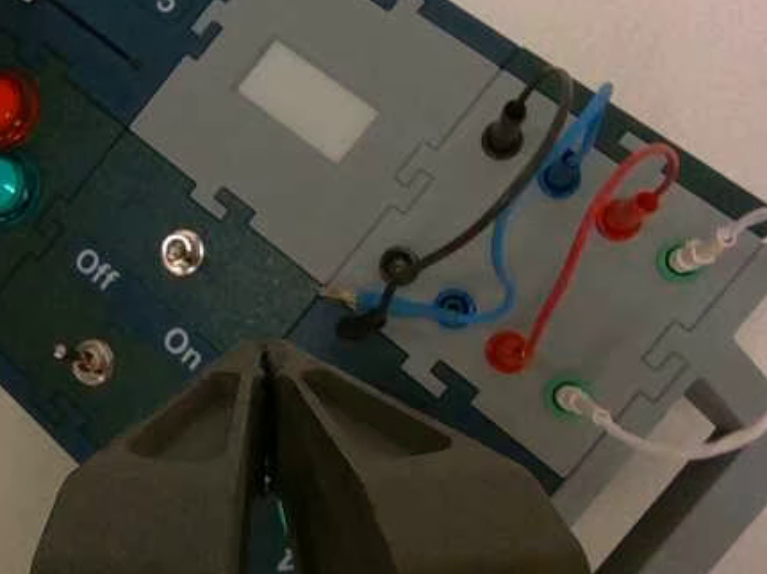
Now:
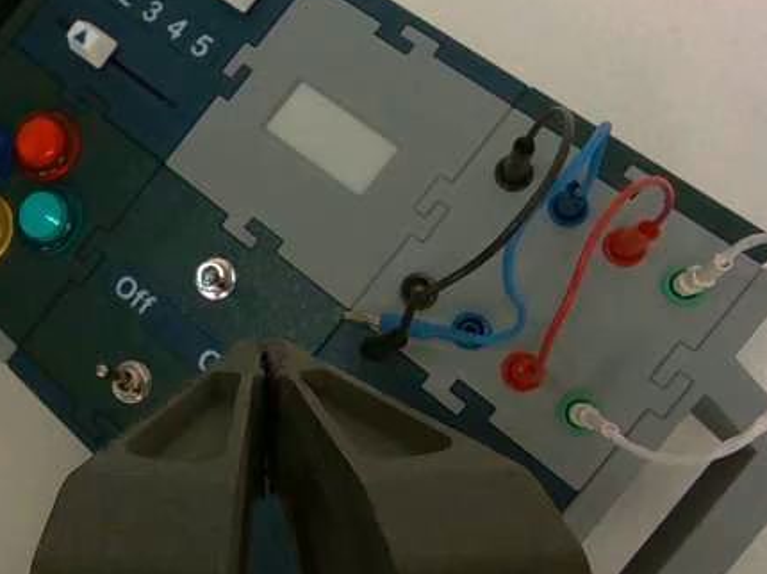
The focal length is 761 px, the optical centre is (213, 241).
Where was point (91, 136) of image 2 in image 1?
[50, 98]
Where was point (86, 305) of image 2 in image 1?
[45, 280]
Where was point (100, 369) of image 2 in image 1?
[58, 350]
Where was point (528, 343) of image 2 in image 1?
[515, 322]
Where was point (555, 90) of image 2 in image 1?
[547, 50]
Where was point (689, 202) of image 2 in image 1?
[690, 173]
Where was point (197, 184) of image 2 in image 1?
[163, 151]
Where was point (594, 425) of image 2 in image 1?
[583, 410]
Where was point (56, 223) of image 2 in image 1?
[12, 192]
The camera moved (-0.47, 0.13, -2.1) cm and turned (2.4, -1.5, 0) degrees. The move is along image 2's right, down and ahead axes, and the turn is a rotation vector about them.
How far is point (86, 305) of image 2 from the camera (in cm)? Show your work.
Match in image 1: (45, 280)
Lens distortion: small
Corrected for the turn = (45, 280) rotated by (-2.4, 1.5, 0) degrees = (65, 312)
Parallax in x = 65 - 86 = -21 px
Pixels from centre = 65 - 213 = -148 px
Depth = (focal length * move right - pixels from centre * move ahead) / parallax = (761 * (-0.47) - (-148) * (-2.1)) / (-21) = (-357.67 - 310.8) / (-21) = -668.47 / (-21) = 31.8 cm
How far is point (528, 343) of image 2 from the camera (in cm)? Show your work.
Match in image 1: (515, 322)
Lens distortion: small
Corrected for the turn = (515, 322) rotated by (-2.4, 1.5, 0) degrees = (540, 355)
Parallax in x = 540 - 528 = 12 px
Pixels from centre = 540 - 213 = 327 px
Depth = (focal length * move right - pixels from centre * move ahead) / parallax = (761 * (-0.47) - 327 * (-2.1)) / 12 = (-357.67 - (-686.7)) / 12 = 329.03 / 12 = 27.4 cm
